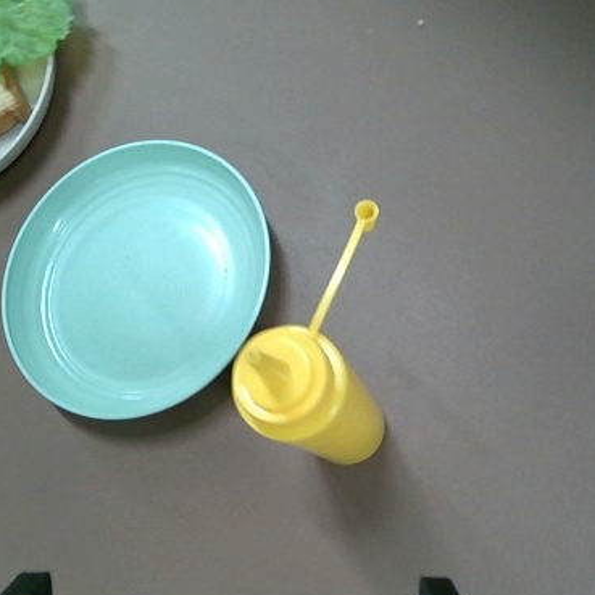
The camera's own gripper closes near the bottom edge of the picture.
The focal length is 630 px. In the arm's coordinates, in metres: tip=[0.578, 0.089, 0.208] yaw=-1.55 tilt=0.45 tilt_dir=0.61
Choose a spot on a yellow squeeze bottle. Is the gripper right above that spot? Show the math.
Yellow squeeze bottle: at (299, 392)
Going straight down, the gripper lands at: (356, 554)
Error right in the image ≈ 0.002 m
Error up in the image ≈ 0.065 m
Image right, in the arm's axes = (cos(yaw), sin(yaw)) = (cos(-1.55), sin(-1.55)) = (0.021, -1.000)
Image up, in the arm's axes = (-sin(yaw), cos(yaw)) = (1.000, 0.021)
Move = error right × image right + error up × image up = 0.002 × (0.021, -1.000) + 0.065 × (1.000, 0.021) = (0.065, -0.001) m
Goal = tip + move = (0.578, 0.089) + (0.065, -0.001) = (0.643, 0.088) m
Length of the move = √(0.065² + (-0.001)²) = 0.065 m
Lined up (within 0.02 m)? 0.065 ≥ 0.02, so no
